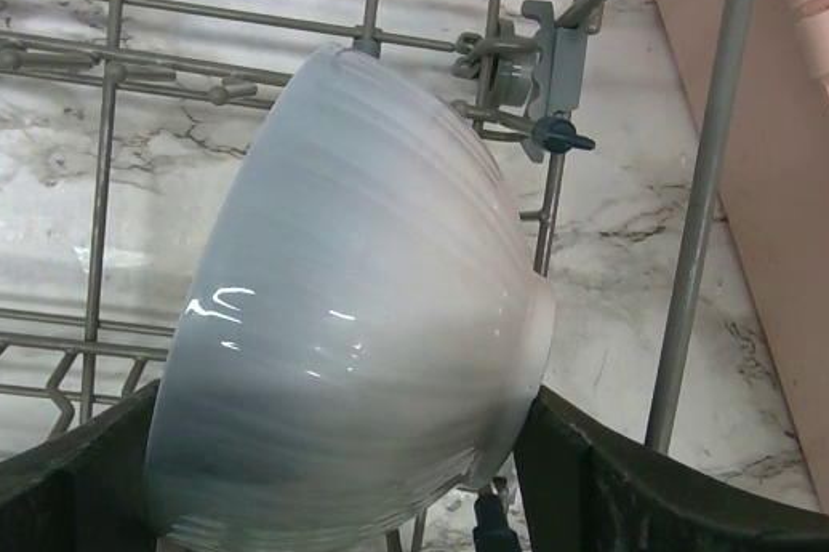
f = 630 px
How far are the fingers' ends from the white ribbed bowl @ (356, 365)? 4.5 centimetres
